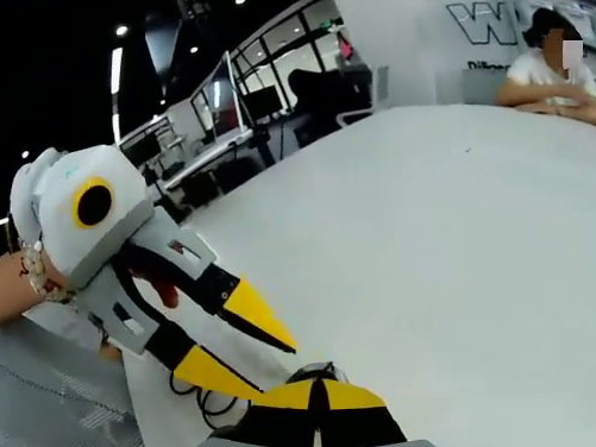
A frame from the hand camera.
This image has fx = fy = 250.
[INFO] estimated depth of the surface at (224, 118): 72.2 cm.
[INFO] more distant of the surface at (447, 314) / the surface at (326, 49): The surface at (326, 49).
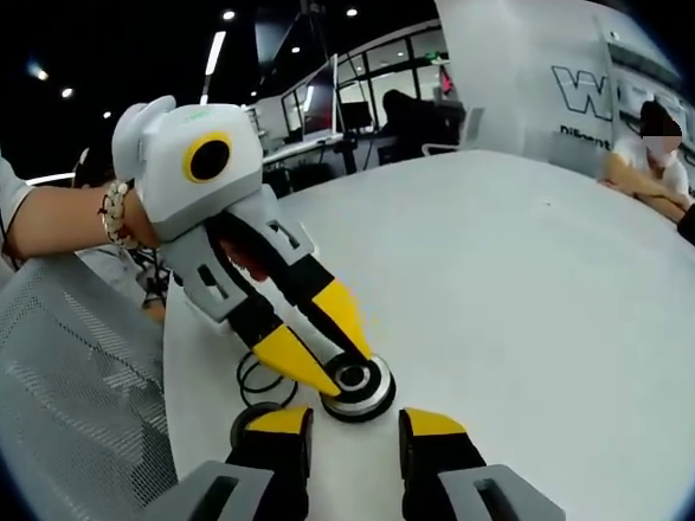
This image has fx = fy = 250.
[INFO] estimated depth of the surface at (373, 172): 64.8 cm.
[INFO] more distant of the surface at (281, 88) / the held wheel seen at (362, 390): The surface at (281, 88).
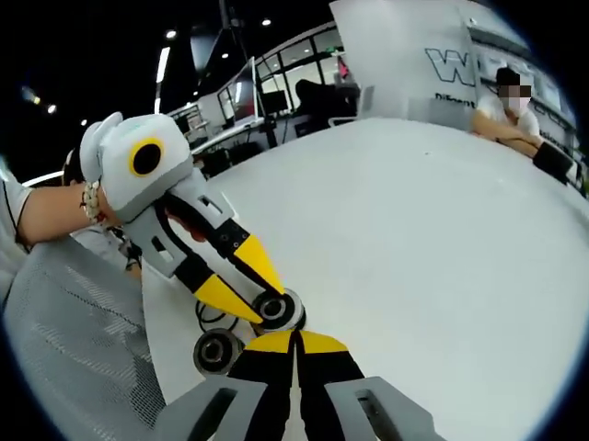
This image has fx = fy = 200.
[INFO] estimated depth of the metal wheel seen at (279, 311): 13.2 cm.
[INFO] more distant of the surface at (324, 321) / the surface at (176, 109): The surface at (176, 109).
